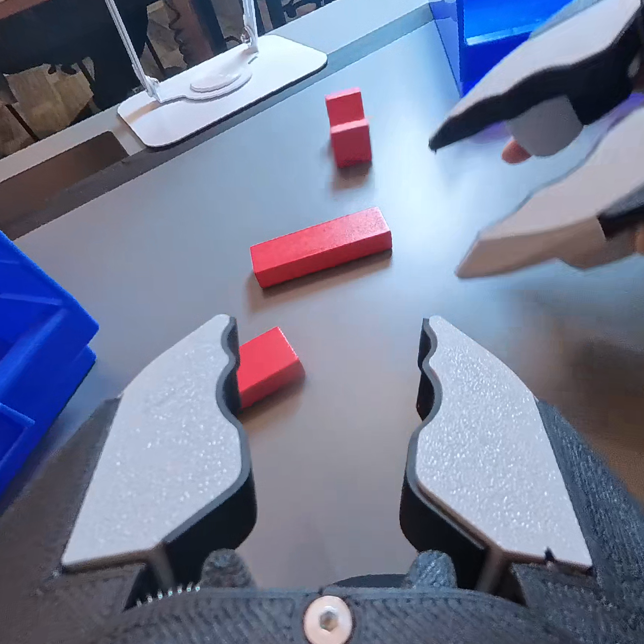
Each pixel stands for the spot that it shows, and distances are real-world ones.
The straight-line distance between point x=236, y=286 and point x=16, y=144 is 3092 mm.
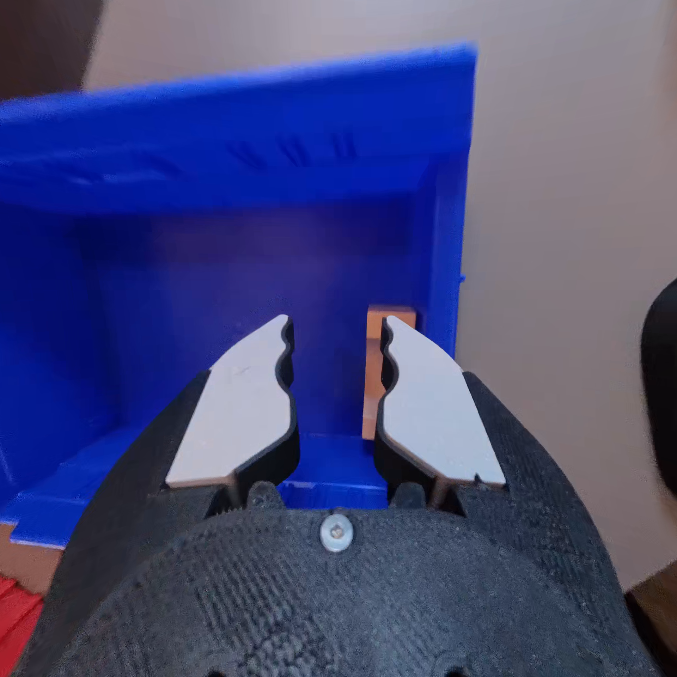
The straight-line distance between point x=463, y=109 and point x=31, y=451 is 324 mm.
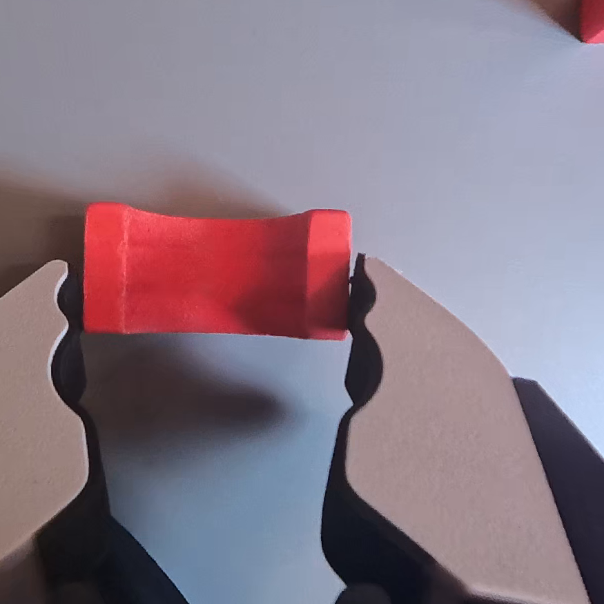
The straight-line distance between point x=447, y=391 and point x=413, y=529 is 27 mm.
